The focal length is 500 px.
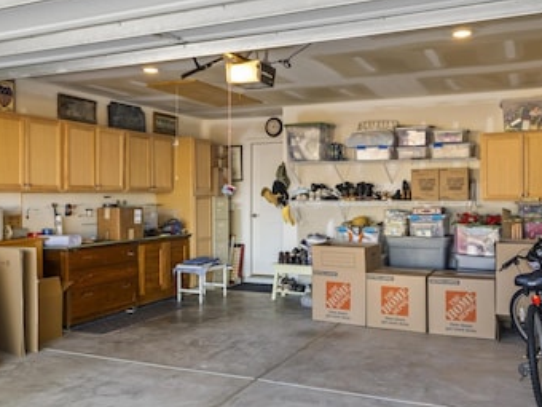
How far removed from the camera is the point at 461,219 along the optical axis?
17.9 feet

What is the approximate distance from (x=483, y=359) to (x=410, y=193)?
241 cm

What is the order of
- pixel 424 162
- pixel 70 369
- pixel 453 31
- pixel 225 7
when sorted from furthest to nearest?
pixel 424 162, pixel 70 369, pixel 453 31, pixel 225 7

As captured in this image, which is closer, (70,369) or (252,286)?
(70,369)

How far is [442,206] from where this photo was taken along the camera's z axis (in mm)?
5843

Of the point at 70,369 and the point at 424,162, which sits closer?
the point at 70,369

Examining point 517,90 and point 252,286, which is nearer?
point 517,90

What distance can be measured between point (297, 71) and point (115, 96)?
2.61 meters

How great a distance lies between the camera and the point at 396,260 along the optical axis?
5.74 m

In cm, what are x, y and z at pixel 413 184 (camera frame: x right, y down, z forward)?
(170, -23, 582)

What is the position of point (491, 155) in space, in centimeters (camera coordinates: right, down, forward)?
(243, -53, 529)

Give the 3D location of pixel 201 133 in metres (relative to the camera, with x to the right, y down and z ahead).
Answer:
(-1.05, -1.11, 8.04)

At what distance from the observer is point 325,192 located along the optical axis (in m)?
6.47

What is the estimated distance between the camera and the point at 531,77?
194 inches

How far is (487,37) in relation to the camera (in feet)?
12.0

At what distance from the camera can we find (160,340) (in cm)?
485

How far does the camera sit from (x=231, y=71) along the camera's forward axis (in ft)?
12.5

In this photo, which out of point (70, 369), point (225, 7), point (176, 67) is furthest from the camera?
point (176, 67)

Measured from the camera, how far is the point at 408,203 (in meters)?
6.01

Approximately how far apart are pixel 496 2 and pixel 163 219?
5.70 metres

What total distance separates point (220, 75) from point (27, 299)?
265cm

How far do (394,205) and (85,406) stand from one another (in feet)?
13.3

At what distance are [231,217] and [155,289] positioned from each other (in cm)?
192
